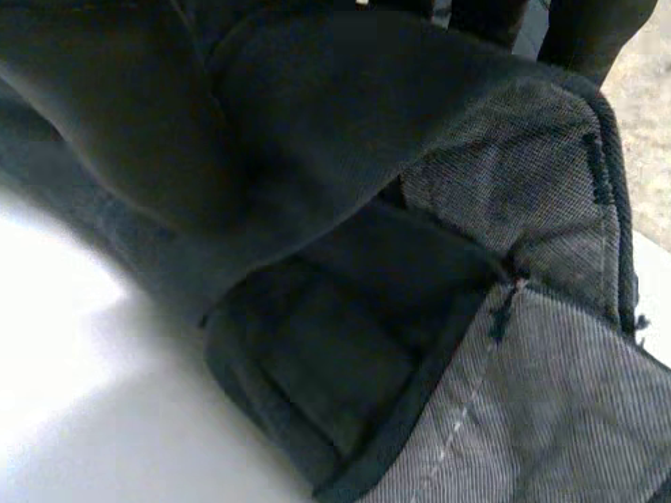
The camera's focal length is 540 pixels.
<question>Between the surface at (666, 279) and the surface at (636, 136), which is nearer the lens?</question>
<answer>The surface at (666, 279).</answer>
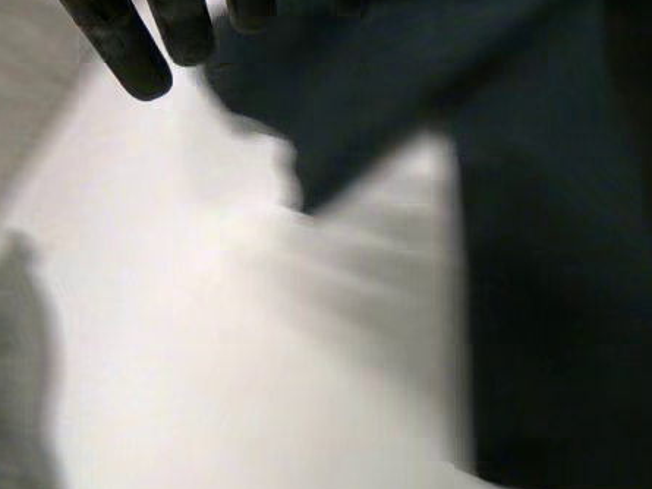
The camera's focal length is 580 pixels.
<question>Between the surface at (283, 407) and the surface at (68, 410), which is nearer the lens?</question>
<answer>The surface at (283, 407).</answer>
